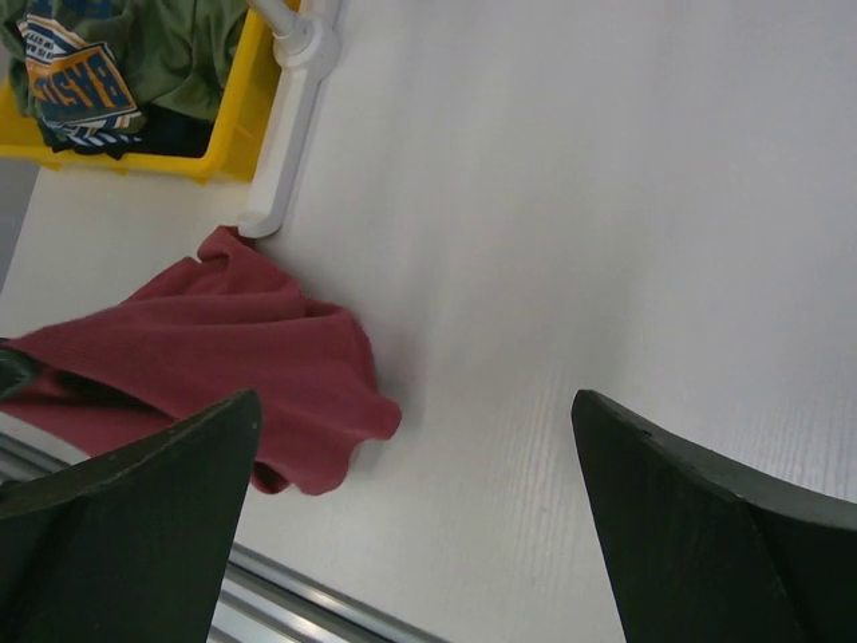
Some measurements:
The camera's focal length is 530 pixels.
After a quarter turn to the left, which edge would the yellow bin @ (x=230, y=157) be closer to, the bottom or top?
bottom
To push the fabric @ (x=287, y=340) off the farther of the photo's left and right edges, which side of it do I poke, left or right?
left
